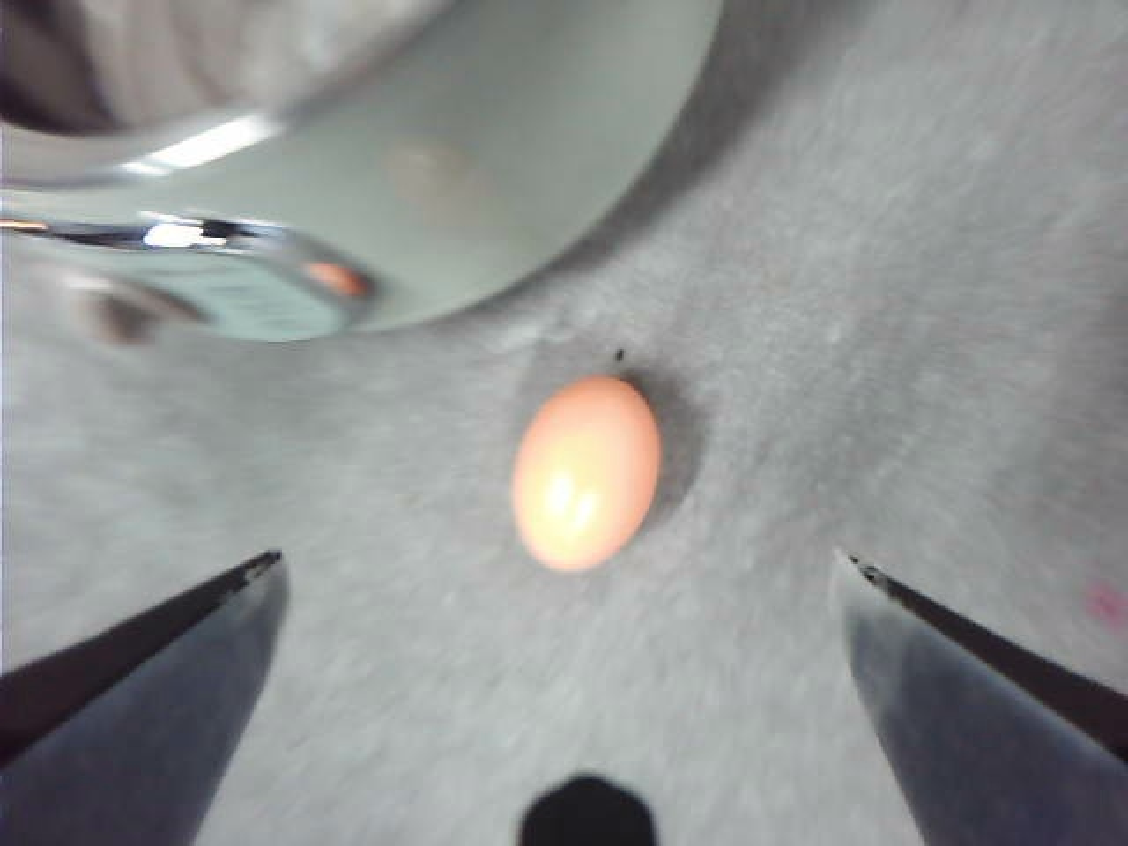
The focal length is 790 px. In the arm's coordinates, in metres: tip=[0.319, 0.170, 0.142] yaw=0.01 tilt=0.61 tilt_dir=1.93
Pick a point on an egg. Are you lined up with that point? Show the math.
Egg: at (589, 457)
Going straight down, the gripper lands at: (665, 578)
Offset right in the picture: about -0.017 m
Offset up in the picture: about 0.033 m
Picture right, in the arm's axes = (cos(yaw), sin(yaw)) = (cos(0.01), sin(0.01)) = (1.000, 0.010)
Picture up, in the arm's axes = (-sin(yaw), cos(yaw)) = (-0.010, 1.000)
Move = offset right * picture right + offset up * picture up = -0.017 * (1.000, 0.010) + 0.033 * (-0.010, 1.000) = (-0.017, 0.033) m
Goal = tip + move = (0.319, 0.170) + (-0.017, 0.033) = (0.302, 0.203) m
Length of the move = sqrt((-0.017)^2 + 0.033^2) = 0.037 m
Lined up (within 0.02 m)? 0.037 >= 0.02, so no
